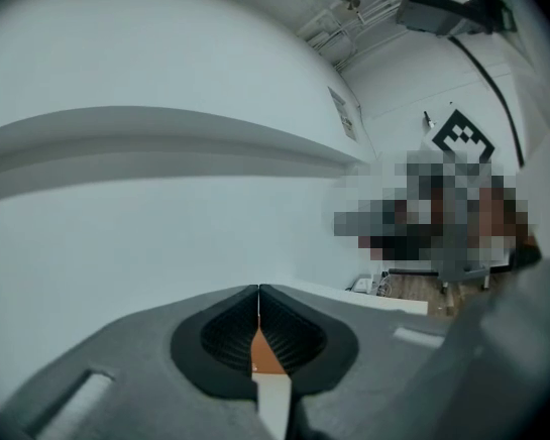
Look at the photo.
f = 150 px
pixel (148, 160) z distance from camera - 388 mm
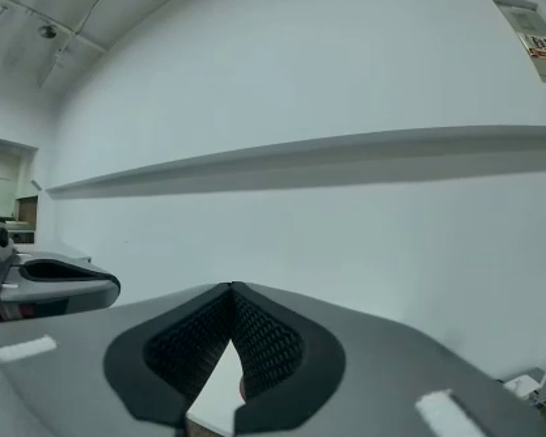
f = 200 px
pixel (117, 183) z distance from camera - 1290 mm
